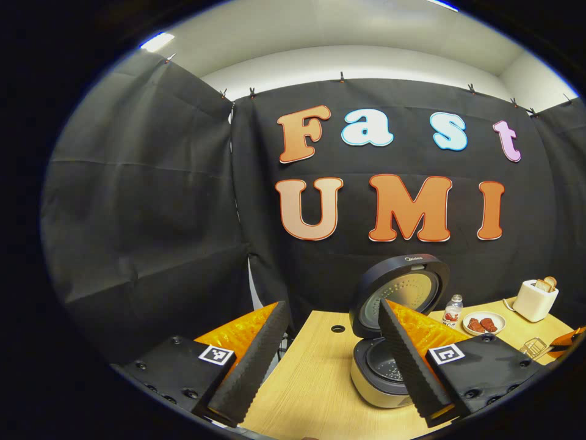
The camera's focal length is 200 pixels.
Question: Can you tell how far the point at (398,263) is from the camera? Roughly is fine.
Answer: Depth: 29 centimeters.

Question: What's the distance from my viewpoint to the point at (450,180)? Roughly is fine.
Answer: 61 centimeters.

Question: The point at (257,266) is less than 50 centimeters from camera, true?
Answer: No

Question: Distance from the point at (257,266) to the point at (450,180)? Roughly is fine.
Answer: That's roughly 108 centimeters.

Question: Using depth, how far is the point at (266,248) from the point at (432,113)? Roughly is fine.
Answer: Close to 116 centimeters.

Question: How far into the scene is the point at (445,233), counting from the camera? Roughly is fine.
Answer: The camera is 63 centimeters from the point at (445,233).

